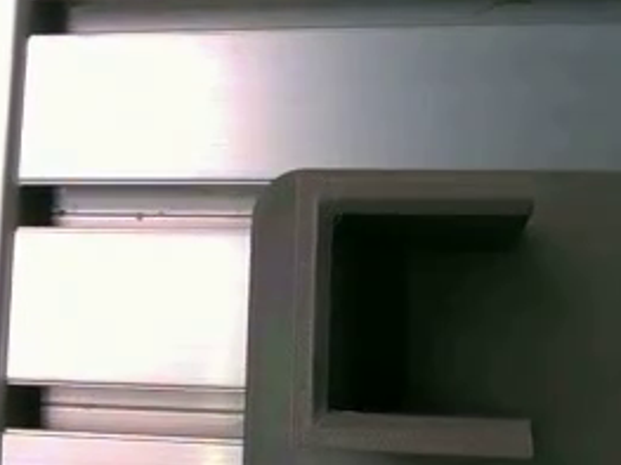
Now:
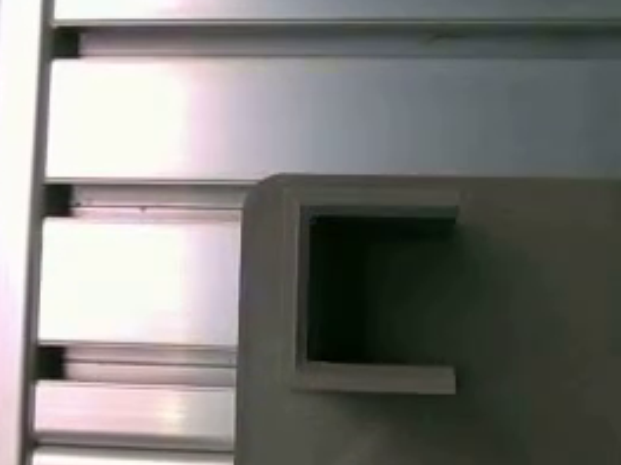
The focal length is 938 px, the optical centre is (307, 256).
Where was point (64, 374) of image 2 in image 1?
[42, 420]
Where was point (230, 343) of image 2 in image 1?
[237, 384]
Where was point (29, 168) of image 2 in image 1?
[0, 167]
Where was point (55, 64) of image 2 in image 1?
[32, 41]
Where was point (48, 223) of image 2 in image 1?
[21, 233]
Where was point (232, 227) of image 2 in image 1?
[241, 237]
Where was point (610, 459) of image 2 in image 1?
out of view
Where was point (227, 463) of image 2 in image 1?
out of view
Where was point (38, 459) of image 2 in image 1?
out of view
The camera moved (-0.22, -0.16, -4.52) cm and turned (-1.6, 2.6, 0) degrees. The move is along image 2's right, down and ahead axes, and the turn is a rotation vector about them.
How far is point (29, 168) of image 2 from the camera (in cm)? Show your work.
Same point in image 1: (0, 167)
Lens distortion: small
Without the rotation = (0, 167) rotated by (1.6, -2.6, 0) degrees = (-49, 139)
Shift in x = -49 - 29 = -78 px
Pixels from centre = -49 - 307 = -356 px
Depth = (focal length * move right - pixels from centre * move ahead) / shift = (938 * (-0.22) - (-356) * (-4.52)) / (-78) = (-206.36 - 1609.12) / (-78) = -1815.48 / (-78) = 23.3 cm
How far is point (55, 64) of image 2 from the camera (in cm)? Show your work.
Same point in image 1: (32, 41)
Lens distortion: small
Without the rotation = (32, 41) rotated by (1.6, -2.6, 0) degrees = (-17, 10)
Shift in x = -17 - 55 = -72 px
Pixels from centre = -17 - 307 = -324 px
Depth = (focal length * move right - pixels from centre * move ahead) / shift = (938 * (-0.22) - (-324) * (-4.52)) / (-72) = (-206.36 - 1464.48) / (-72) = -1670.84 / (-72) = 23.2 cm
